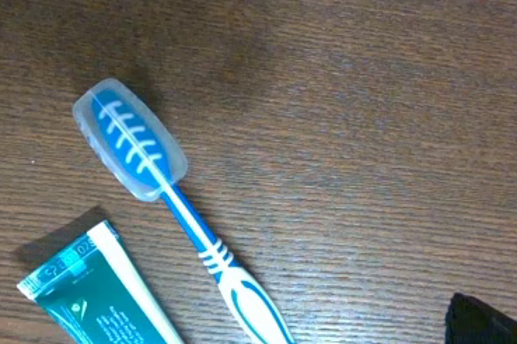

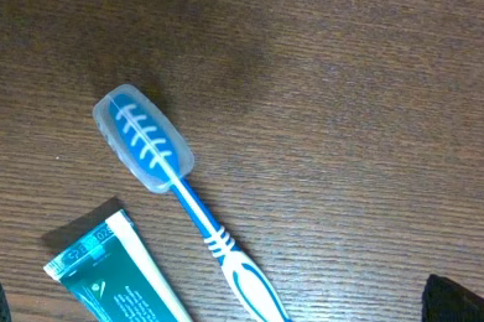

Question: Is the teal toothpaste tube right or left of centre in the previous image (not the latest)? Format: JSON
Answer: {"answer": "left"}

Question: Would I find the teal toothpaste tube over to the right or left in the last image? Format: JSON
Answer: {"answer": "left"}

